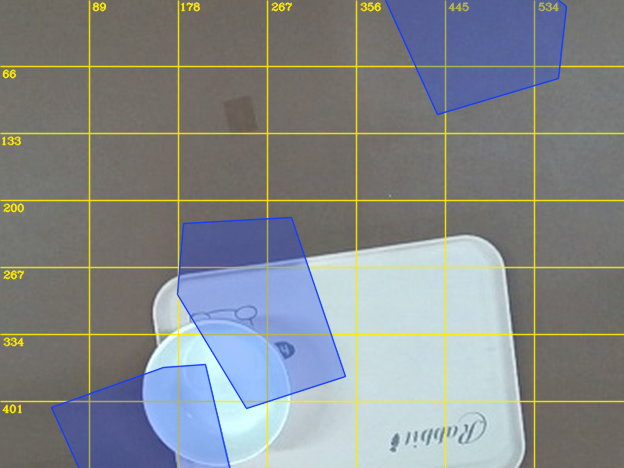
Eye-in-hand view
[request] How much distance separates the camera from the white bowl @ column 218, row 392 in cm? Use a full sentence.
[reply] Relative to the camera, the white bowl @ column 218, row 392 sits at a depth of 56.8 cm.
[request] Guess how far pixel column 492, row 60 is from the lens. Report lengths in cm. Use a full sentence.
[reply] Pixel column 492, row 60 appears at a camera distance of 58.6 cm.
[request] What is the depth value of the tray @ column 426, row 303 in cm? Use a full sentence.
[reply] In camera coordinates, the tray @ column 426, row 303 has a depth of 58.2 cm.
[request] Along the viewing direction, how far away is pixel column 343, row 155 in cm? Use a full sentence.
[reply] From where the picture was taken, pixel column 343, row 155 is about 58.5 cm away.
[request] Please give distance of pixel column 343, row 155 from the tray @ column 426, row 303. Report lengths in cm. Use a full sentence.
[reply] The straight-line distance between pixel column 343, row 155 and the tray @ column 426, row 303 is 14.6 cm.
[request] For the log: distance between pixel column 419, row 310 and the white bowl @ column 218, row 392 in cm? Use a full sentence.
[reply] The vector from pixel column 419, row 310 to the white bowl @ column 218, row 392 has a length of 18.7 cm.
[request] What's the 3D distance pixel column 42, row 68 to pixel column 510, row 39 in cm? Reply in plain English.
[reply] Straight-line distance, pixel column 42, row 68 to pixel column 510, row 39: 39.9 cm.
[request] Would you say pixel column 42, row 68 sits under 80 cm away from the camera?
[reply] yes
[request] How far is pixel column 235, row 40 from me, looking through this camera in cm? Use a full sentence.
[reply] Pixel column 235, row 40 lies at roughly 58.5 cm from the camera.
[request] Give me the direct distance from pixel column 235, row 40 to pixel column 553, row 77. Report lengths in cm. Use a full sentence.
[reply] The Euclidean distance from pixel column 235, row 40 to pixel column 553, row 77 measures 27.1 cm.
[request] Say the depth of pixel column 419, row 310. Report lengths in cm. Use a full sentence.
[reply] The distance between the camera and pixel column 419, row 310 comes out to 58.2 cm.
